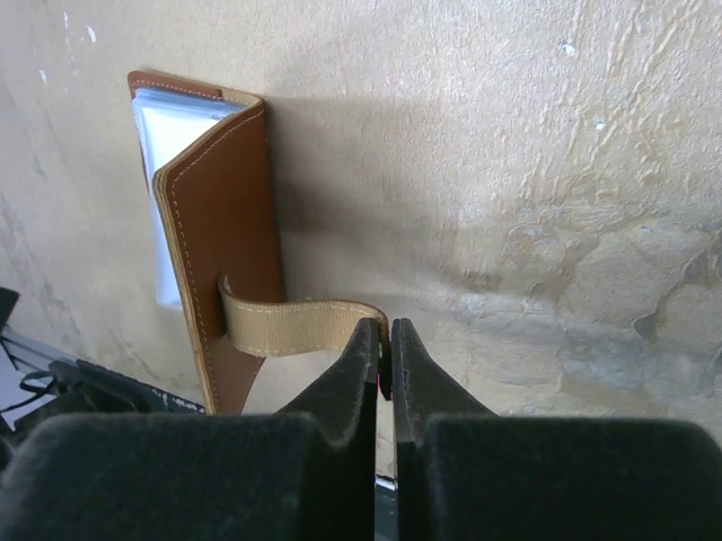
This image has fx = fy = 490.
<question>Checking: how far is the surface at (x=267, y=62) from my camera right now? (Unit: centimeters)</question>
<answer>The surface at (x=267, y=62) sits about 17.7 centimeters away.</answer>
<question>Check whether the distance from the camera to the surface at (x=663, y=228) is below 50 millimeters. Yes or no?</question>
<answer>no</answer>
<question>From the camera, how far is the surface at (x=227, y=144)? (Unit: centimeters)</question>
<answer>16.7 centimeters, roughly.</answer>
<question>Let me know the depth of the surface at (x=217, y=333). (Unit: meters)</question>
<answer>Roughly 0.167 meters from the viewpoint.</answer>
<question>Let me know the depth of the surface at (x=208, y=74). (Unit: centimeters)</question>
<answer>Approximately 20.0 centimeters.</answer>
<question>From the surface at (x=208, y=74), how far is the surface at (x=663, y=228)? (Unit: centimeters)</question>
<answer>Roughly 17.3 centimeters.</answer>
